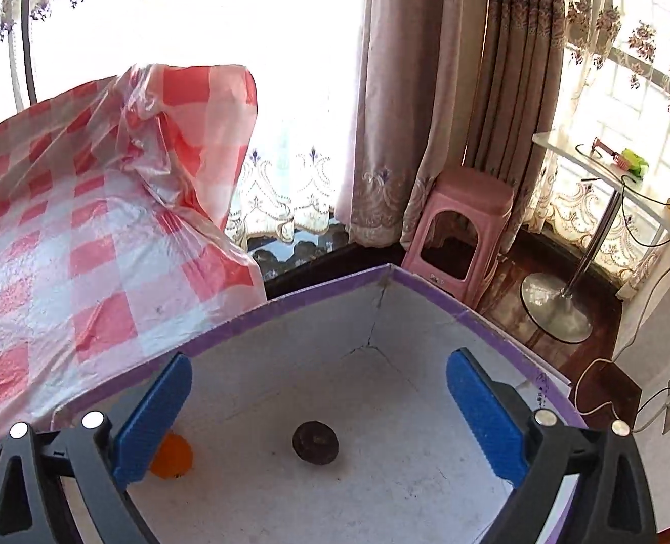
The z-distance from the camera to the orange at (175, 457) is 7.7 inches.
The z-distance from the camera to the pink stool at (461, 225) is 55.1 inches.
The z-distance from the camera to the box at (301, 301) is 9.4 inches.
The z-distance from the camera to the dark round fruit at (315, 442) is 9.2 inches.
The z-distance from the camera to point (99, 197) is 13.5 inches.
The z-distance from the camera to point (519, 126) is 39.9 inches.
